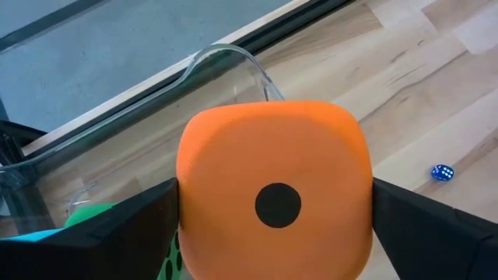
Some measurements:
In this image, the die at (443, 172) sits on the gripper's right.
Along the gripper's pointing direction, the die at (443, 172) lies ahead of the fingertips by 14.2 centimeters.
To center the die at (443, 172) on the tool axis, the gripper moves 19.4 centimeters to the right and 6.5 centimeters down.
